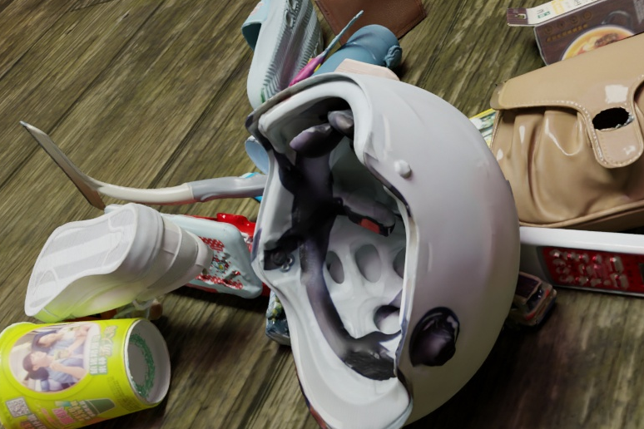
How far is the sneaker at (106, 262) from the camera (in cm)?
70.5
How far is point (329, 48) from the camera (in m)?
0.864
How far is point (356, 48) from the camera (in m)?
0.833
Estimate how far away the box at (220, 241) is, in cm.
75.7
